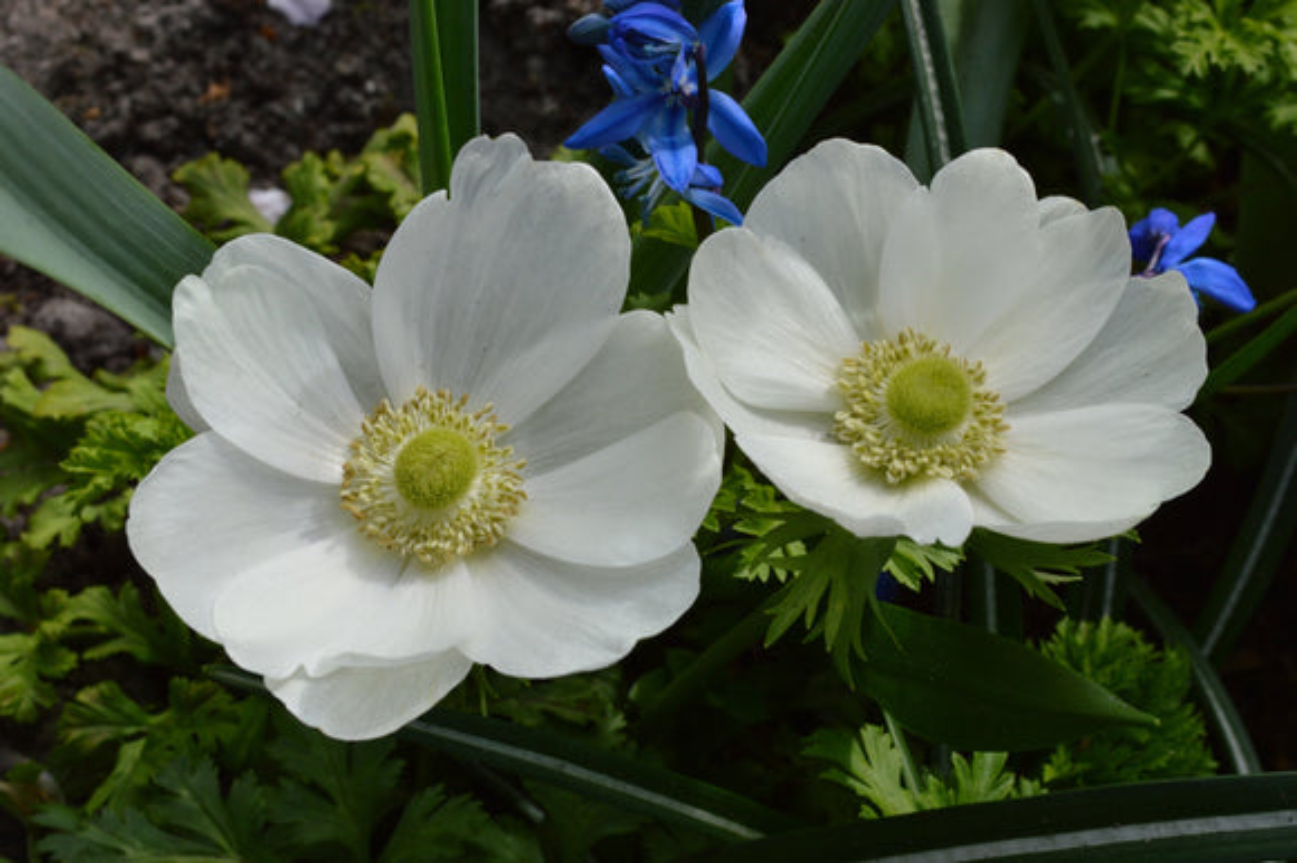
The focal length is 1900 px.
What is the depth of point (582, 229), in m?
0.223
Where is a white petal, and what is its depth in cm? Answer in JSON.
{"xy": [502, 280], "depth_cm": 22.9}
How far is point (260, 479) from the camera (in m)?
0.227
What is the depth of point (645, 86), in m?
0.235
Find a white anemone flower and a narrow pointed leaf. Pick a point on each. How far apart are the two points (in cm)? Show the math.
White anemone flower: pixel (432, 454), depth ≈ 23.0 cm
Narrow pointed leaf: pixel (980, 687), depth ≈ 23.7 cm
Offset in the image plane ≈ 7.3 cm
Depth offset = 23.7 - 23.0 = 0.7 cm
Straight-line distance = √(offset in the image plane² + depth offset²) = √(7.3² + 0.7²) = 7.3 cm
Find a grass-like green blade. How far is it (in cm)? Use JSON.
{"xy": [578, 770], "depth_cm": 24.4}
